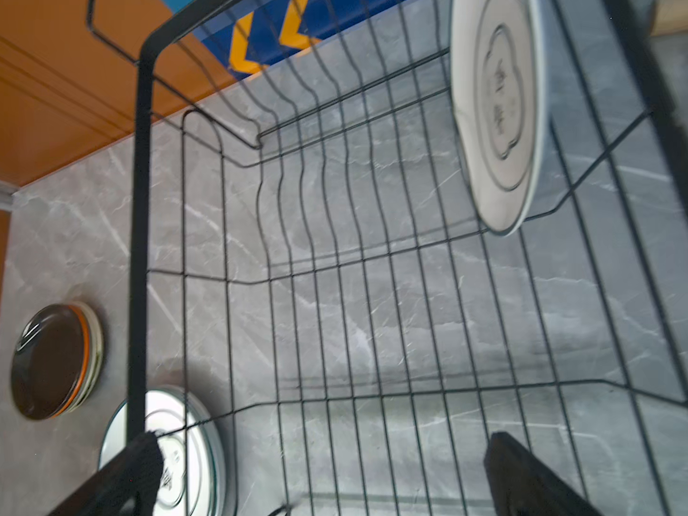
The foremost plate at pixel x=495, y=40 lies to the gripper's right.
Only counting the approach direction, the wooden mallet is forward of the fingertip plane by 223 mm.
Looking through the camera, the foremost plate at pixel x=495, y=40 is about 188 mm away.
